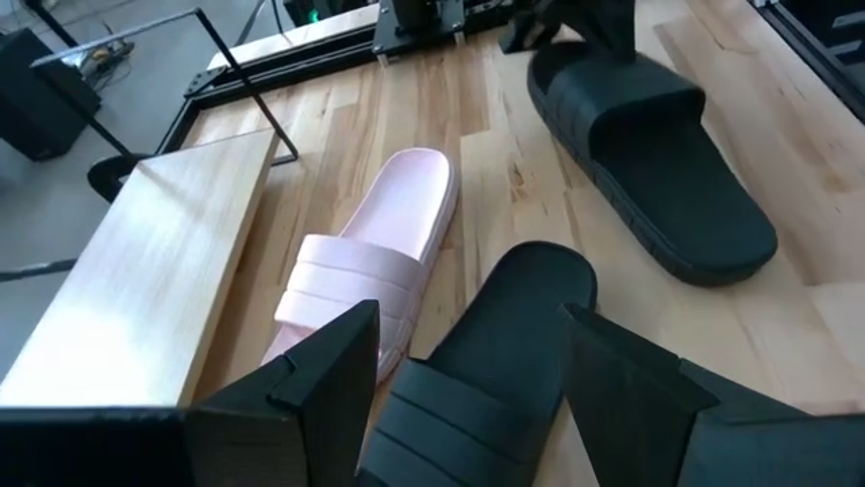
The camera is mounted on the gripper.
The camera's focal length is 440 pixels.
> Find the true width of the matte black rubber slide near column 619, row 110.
10.1 cm
